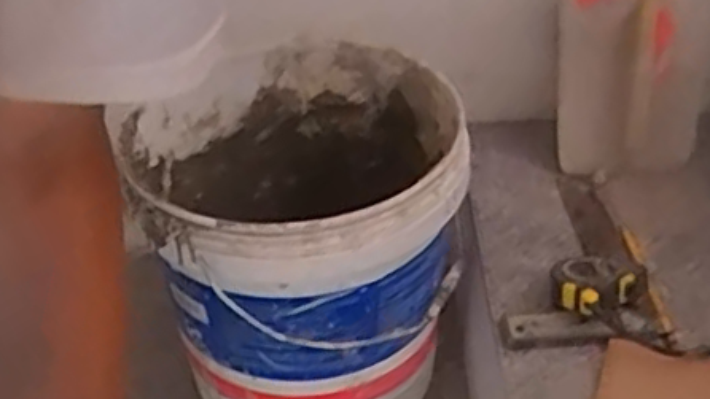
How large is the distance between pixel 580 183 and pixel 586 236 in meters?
0.082

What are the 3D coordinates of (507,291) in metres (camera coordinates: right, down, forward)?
(0.134, 0.083, 0.804)

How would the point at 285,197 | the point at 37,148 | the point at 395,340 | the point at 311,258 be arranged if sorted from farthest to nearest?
the point at 285,197, the point at 395,340, the point at 311,258, the point at 37,148

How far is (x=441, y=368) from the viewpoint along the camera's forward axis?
3.208 ft

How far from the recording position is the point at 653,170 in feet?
3.117

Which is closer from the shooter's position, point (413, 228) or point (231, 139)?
point (413, 228)

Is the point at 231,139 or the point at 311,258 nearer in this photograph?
the point at 311,258

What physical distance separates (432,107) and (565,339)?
0.250 metres

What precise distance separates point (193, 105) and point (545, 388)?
17.74 inches

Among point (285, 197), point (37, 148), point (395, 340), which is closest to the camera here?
point (37, 148)

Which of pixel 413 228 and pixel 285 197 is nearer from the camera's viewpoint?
pixel 413 228

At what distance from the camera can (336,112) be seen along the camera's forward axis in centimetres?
95.8

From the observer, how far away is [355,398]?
82.8cm

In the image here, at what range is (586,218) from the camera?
0.878m

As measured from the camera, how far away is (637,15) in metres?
0.885

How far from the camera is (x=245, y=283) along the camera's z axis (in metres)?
0.694

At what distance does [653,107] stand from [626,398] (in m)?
0.350

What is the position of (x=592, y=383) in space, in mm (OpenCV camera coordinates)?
(188, 147, 715)

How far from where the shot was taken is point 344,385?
2.649 ft

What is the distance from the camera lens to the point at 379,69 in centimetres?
91.2

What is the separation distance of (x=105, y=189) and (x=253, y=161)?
2.103 ft

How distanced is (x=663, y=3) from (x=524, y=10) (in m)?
0.129

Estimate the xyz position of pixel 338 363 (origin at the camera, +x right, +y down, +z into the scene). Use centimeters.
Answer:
(-1.5, 14.6, 78.3)
